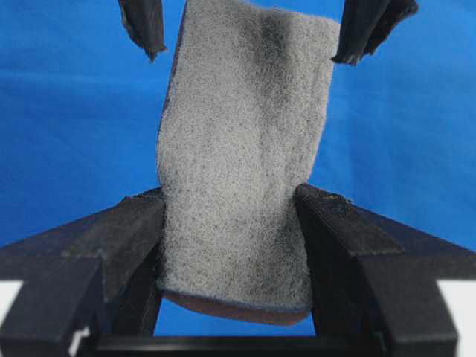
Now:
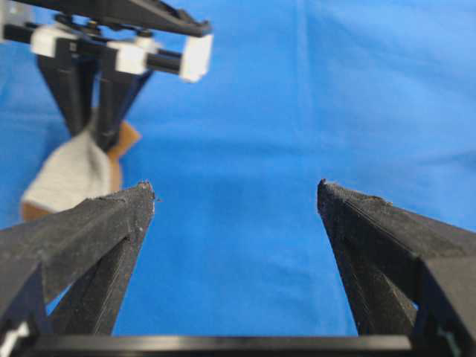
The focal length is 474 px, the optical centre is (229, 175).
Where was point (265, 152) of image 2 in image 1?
hidden
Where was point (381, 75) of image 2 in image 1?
[440, 14]
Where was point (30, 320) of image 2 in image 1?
on the gripper
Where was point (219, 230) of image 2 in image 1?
hidden
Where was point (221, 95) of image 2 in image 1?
hidden
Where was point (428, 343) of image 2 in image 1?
on the gripper
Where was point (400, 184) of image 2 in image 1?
[453, 172]
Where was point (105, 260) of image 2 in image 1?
on the gripper
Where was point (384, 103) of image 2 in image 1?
[442, 55]
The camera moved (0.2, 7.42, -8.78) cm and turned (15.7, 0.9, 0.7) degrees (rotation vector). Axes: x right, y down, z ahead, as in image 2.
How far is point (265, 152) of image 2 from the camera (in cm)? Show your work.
Same point in image 1: hidden, so can't triangulate
Estimated depth ≈ 40.1 cm
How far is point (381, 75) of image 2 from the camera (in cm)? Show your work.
Same point in image 1: (440, 14)
Lens distortion: small
Corrected for the turn = (440, 14) rotated by (-15.7, -0.9, -0.7) degrees = (419, 148)
Parallax in y = 148 - 75 = 73 px
Pixels from centre = 148 - 175 = -27 px
Depth = (focal length · move down - pixels from centre · move ahead) / parallax = (474 · 7.42 - (-27) · (-8.78)) / 73 = (3517.08 - 237.06) / 73 = 3280.02 / 73 = 44.9 cm
